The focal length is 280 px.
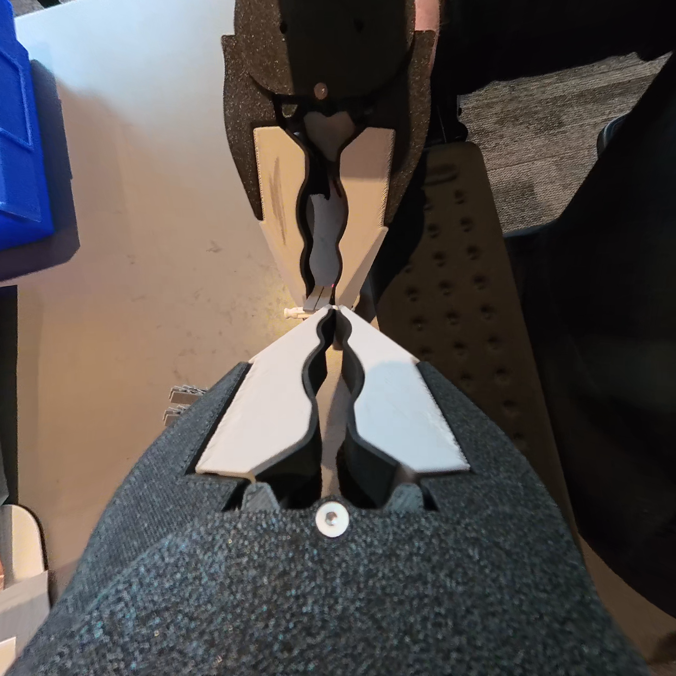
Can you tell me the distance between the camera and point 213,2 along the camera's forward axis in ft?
0.84

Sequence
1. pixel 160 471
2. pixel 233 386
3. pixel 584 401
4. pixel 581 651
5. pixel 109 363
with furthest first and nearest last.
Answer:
pixel 109 363 → pixel 584 401 → pixel 233 386 → pixel 160 471 → pixel 581 651

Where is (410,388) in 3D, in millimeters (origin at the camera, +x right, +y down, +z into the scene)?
(22, 15, 84)

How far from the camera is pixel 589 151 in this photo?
36.57 inches

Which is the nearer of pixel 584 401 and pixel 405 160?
pixel 405 160

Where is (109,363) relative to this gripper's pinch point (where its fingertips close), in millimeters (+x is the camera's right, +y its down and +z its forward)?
(-191, 37, 85)

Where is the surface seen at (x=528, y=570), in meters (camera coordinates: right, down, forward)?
(0.031, 0.037, 0.045)

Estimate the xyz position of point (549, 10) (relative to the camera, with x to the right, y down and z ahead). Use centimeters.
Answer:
(12.8, -19.9, 17.2)

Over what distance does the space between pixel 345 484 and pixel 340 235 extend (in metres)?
0.18

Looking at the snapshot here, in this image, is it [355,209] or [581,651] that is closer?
[581,651]

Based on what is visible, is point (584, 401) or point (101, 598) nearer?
point (101, 598)

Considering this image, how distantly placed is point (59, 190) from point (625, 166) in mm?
449

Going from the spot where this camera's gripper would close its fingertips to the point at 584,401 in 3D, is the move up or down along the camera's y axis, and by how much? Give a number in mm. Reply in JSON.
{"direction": "down", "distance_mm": 64}

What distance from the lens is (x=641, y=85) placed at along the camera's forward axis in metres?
0.93

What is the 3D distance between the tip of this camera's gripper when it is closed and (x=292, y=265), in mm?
35

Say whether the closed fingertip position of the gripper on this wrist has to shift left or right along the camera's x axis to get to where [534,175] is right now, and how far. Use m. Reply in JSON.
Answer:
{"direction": "right", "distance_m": 0.649}

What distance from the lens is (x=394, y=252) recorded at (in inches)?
8.02

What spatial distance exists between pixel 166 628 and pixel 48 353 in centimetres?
30.3

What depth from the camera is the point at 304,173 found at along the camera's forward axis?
137 mm

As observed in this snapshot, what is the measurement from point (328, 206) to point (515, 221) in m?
0.96

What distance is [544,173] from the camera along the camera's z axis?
0.94 m

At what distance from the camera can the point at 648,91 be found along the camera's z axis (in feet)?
0.61

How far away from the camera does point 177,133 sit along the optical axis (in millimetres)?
249

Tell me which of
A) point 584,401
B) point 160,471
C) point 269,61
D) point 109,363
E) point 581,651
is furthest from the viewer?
point 109,363

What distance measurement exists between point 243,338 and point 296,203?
12.3 cm

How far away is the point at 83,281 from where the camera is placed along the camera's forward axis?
245 millimetres

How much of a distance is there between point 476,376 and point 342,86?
0.18 metres
